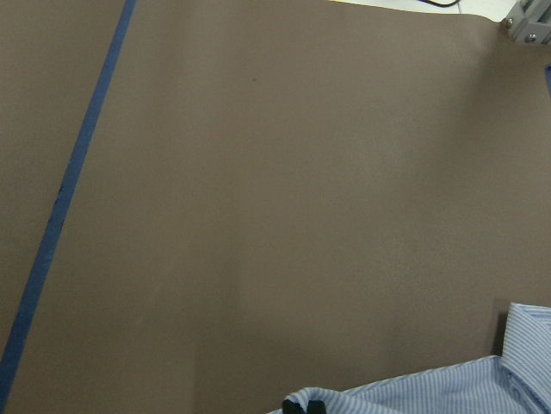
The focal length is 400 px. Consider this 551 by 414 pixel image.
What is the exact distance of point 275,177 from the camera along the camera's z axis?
0.295m

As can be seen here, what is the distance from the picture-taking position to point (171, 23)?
0.357 metres

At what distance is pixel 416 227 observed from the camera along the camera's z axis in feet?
0.947

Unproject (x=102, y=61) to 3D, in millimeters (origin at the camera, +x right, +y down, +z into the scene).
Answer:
(-143, -121, 329)

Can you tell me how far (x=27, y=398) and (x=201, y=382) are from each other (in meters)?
0.093

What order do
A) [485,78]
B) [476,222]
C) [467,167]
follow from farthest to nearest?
[485,78], [467,167], [476,222]

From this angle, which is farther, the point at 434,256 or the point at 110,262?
the point at 434,256

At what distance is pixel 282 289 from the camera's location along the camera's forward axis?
10.15 inches

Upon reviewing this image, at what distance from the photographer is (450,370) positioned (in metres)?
0.242

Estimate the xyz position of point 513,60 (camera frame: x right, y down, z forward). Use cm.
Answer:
(22.8, -14.3, 38.3)

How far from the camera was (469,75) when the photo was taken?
0.368 meters

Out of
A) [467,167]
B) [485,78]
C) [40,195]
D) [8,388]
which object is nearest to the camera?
[8,388]

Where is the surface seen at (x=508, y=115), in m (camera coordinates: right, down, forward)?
(0.203, -0.082, 0.350)

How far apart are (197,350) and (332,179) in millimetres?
152

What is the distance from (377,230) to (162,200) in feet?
0.500

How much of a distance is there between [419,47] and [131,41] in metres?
0.262

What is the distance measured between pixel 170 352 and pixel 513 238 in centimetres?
25.1

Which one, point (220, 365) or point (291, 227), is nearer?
point (220, 365)

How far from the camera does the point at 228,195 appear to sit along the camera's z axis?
0.934 feet

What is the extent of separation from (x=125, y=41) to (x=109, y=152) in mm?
114

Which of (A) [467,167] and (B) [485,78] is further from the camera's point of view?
(B) [485,78]

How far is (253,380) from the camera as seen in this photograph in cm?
23.1

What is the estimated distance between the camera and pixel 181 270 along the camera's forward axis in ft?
0.840
